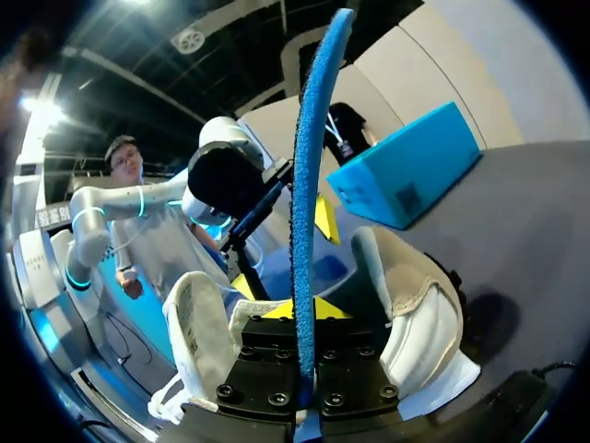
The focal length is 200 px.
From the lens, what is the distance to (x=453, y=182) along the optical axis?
29.6 cm

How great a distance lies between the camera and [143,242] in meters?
0.544

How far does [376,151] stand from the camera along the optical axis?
0.277 metres

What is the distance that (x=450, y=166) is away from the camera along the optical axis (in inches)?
11.42

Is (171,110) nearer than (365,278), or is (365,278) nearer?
(365,278)

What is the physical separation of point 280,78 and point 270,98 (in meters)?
0.623

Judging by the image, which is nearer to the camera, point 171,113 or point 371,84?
point 371,84

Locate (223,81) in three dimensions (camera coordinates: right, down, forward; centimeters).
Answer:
(-190.9, -326.9, 315.5)

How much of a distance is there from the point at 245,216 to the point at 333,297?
0.478ft

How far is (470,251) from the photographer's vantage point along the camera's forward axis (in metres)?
0.156

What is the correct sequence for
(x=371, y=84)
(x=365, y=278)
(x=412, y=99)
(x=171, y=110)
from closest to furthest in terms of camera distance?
(x=365, y=278)
(x=412, y=99)
(x=371, y=84)
(x=171, y=110)

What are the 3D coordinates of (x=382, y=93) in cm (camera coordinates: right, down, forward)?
(84.5, -152.6, 172.6)

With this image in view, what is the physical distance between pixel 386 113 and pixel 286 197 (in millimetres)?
1471

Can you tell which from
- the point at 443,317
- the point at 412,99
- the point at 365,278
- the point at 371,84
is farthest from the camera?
the point at 371,84

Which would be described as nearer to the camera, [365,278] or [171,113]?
[365,278]

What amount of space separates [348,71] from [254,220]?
94.10 inches

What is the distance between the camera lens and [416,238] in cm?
25.8

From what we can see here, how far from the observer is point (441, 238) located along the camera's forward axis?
21.4cm

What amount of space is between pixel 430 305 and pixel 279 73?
17.817 feet

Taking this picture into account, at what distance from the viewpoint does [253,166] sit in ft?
0.647

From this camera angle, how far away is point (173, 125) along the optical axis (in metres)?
3.443

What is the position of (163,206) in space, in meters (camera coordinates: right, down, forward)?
(-0.561, -0.080, 0.598)

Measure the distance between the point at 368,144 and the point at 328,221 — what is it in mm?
1951
